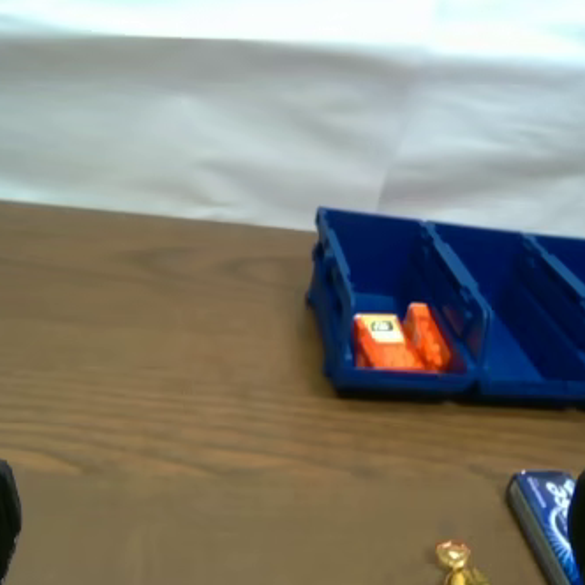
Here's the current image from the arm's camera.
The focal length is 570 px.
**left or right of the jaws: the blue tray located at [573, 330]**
Right

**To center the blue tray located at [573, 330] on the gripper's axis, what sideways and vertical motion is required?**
Right 8.1 inches, down 5.9 inches

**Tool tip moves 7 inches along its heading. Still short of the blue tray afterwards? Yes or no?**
Yes

